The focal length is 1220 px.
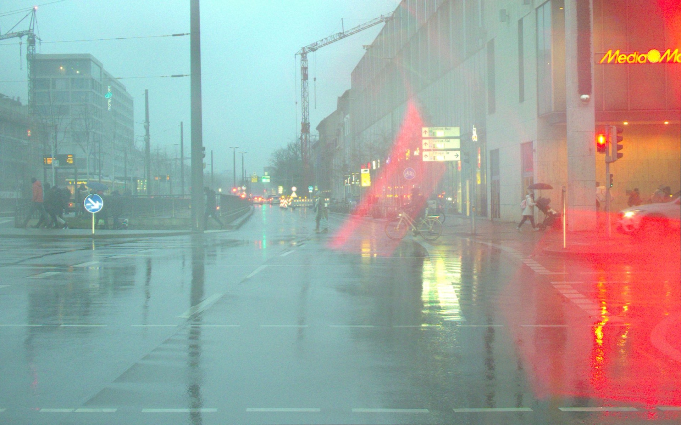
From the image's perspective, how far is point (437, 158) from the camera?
5686 centimetres

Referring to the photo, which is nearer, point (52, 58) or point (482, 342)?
point (52, 58)

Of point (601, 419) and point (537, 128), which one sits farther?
point (537, 128)

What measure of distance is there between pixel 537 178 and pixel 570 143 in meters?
2.02

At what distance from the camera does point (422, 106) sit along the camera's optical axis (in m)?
56.8

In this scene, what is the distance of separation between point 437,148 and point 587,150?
497 inches

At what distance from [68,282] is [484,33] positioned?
25171mm

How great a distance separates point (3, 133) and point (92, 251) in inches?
184

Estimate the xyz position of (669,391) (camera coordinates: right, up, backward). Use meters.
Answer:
(2.49, -1.37, -9.13)

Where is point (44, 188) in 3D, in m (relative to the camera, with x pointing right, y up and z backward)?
(-9.47, 0.62, -39.13)

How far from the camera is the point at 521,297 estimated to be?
5636cm

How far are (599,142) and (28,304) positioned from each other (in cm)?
2123

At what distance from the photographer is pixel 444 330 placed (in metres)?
56.8

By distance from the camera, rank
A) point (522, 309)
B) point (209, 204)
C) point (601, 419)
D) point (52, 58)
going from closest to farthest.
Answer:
point (601, 419), point (52, 58), point (209, 204), point (522, 309)

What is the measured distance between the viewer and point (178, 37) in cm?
3949

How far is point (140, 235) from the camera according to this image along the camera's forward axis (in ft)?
130

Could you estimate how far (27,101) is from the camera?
38768 millimetres

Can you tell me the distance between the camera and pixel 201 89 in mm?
45690

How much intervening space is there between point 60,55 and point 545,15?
21.6 metres

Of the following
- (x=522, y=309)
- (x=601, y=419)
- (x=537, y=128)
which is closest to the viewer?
(x=601, y=419)

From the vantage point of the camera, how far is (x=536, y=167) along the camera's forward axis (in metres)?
56.3

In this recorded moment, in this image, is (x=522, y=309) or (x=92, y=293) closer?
(x=92, y=293)

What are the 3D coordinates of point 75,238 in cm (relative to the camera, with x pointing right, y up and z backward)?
(-849, -99, -3928)
